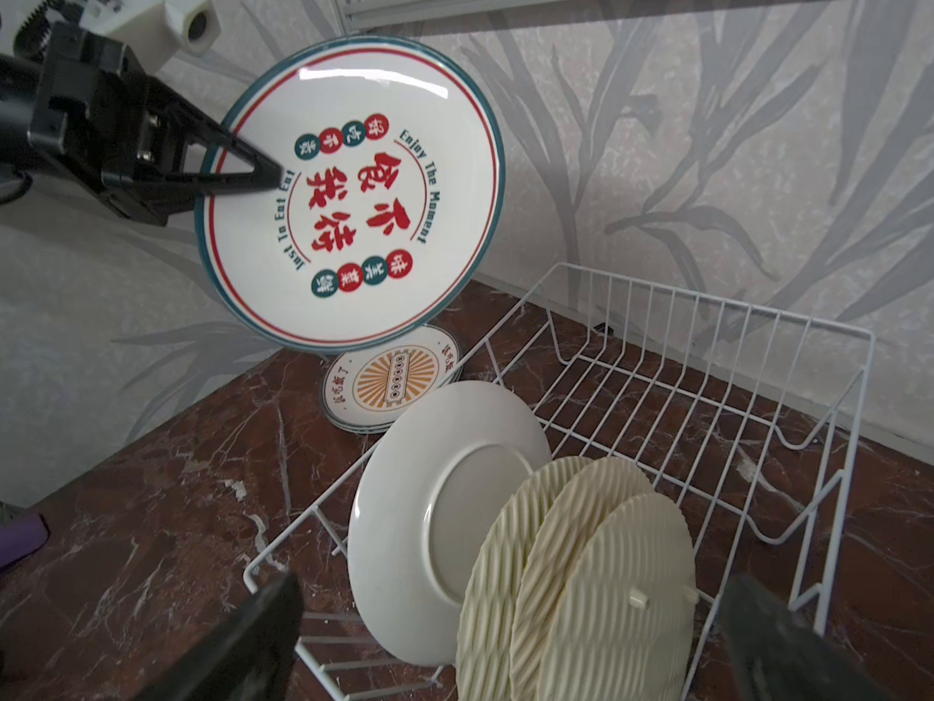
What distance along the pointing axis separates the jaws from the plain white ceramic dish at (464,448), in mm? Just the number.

193

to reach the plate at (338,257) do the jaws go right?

no

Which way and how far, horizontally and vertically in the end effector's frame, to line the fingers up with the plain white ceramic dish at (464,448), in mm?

34 left, then 116 down

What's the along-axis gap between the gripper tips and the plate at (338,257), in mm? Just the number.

207

